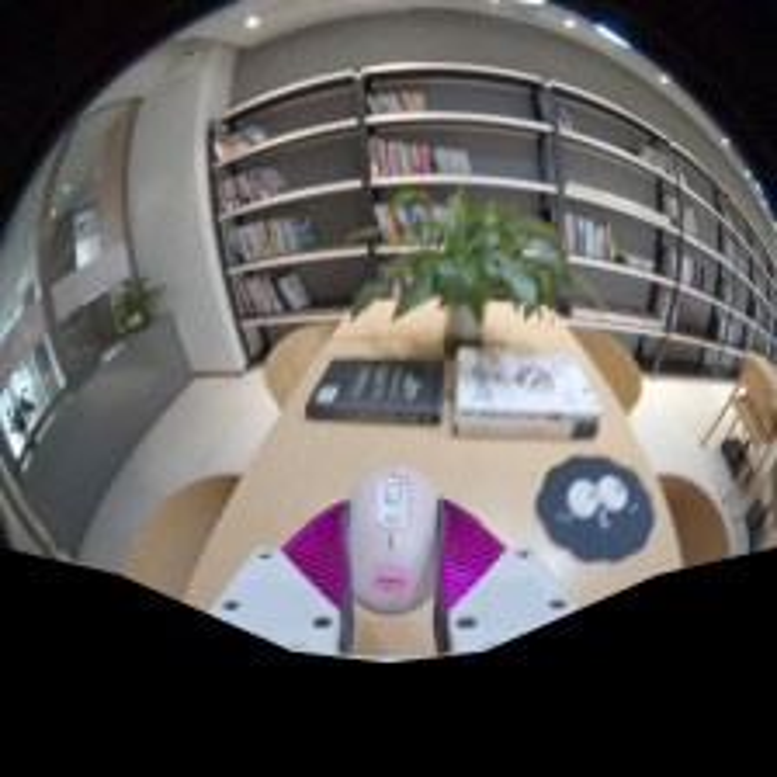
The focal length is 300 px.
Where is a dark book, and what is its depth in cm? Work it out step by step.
Position in the image: (383, 393)
Edges: (317, 391), (442, 391)
Span in the image = 442 - 317 = 125 px
True span: about 23.6 cm
Depth = focal length * true span / span in the image = 300 * 23.6 / 125 = 56.6 cm
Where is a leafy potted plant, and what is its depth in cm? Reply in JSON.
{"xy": [476, 258], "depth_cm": 48.6}
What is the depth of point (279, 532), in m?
0.36
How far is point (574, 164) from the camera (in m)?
1.29
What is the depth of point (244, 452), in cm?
158.2
